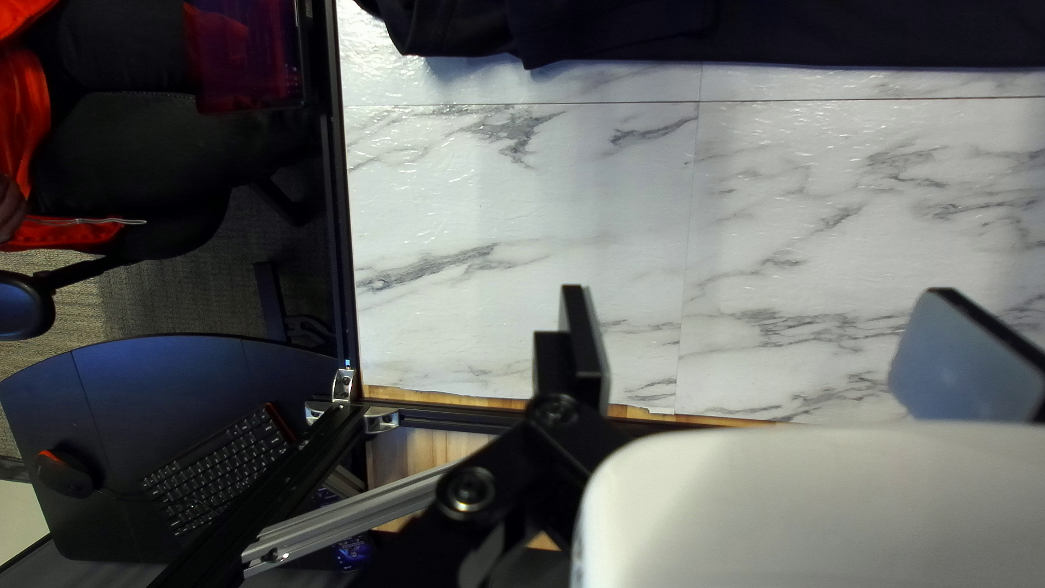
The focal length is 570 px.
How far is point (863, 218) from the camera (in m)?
0.464
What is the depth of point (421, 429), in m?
0.587
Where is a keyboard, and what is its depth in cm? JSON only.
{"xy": [194, 484], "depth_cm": 88.2}
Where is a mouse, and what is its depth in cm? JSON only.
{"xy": [63, 472], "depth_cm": 92.2}
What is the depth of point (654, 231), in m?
0.494
